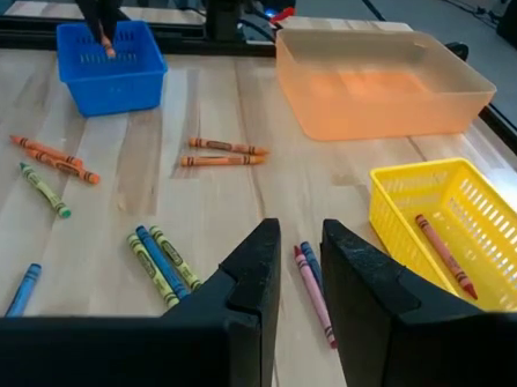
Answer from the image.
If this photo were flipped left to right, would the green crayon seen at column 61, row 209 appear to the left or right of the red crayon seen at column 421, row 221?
right

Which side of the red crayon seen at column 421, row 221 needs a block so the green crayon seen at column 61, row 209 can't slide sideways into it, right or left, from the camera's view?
left

